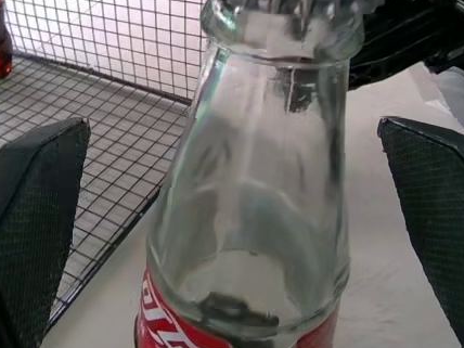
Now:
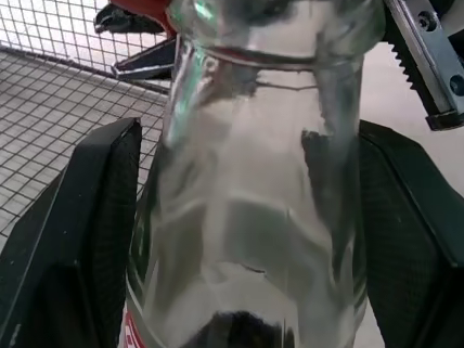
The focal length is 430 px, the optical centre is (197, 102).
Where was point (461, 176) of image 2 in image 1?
hidden
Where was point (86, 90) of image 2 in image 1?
[104, 97]
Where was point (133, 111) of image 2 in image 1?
[148, 117]
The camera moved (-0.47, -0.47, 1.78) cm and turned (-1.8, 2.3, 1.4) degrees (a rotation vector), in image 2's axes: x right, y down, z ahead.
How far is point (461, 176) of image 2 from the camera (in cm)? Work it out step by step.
In image 1: hidden, so can't triangulate
Depth by eye ≈ 27.9 cm
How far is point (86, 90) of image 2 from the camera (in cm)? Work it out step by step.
In image 1: (104, 97)
Lens distortion: small
Corrected for the turn = (104, 97) rotated by (1.8, -2.3, -1.4) degrees = (85, 86)
Parallax in y = 86 − 90 = -4 px, too small to triangulate
Depth by eye ≈ 34.9 cm
